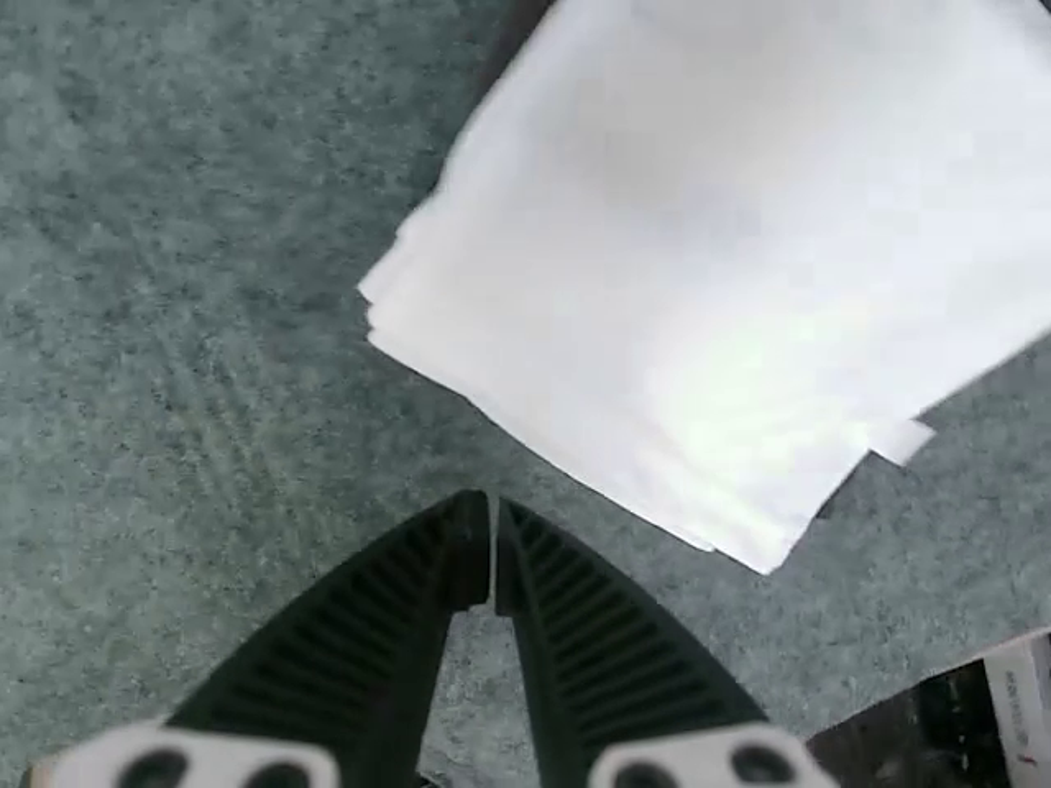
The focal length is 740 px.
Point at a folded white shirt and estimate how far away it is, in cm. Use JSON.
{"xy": [741, 247], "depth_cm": 19.0}
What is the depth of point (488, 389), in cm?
19.5
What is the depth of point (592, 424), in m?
0.202
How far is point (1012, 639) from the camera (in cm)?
29.3
